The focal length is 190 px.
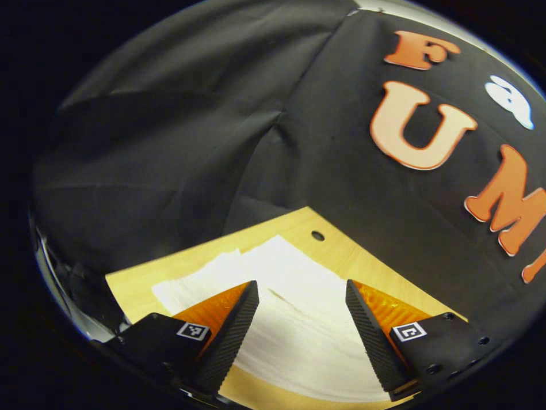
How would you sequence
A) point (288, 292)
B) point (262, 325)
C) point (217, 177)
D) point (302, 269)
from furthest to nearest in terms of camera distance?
1. point (217, 177)
2. point (302, 269)
3. point (288, 292)
4. point (262, 325)

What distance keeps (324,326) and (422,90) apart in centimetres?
81.5

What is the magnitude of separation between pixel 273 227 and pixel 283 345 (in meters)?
0.39

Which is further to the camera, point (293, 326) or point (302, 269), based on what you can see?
point (302, 269)

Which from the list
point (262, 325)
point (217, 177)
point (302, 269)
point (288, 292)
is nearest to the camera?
point (262, 325)

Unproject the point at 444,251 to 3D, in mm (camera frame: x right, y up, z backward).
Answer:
(578, -182, -405)

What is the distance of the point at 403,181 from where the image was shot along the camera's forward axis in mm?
479

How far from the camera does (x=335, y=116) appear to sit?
1.801 ft

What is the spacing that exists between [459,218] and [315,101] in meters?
0.67

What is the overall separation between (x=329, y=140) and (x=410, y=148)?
287 mm

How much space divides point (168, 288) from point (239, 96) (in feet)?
1.93

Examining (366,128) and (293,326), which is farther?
(366,128)

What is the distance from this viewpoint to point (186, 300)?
0.26 meters

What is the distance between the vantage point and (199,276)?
0.32m

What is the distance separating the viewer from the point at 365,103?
19.45 inches

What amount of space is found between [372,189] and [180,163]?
25.28 inches

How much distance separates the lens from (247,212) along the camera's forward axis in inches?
30.76

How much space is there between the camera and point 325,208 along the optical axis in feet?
2.34

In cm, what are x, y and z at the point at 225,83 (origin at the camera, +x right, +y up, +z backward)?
(-15.6, 39.8, -41.7)

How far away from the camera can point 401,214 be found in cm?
50.5

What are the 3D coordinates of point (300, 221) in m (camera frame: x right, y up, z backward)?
(0.099, -0.068, -0.659)

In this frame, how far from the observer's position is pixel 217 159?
23.50 inches
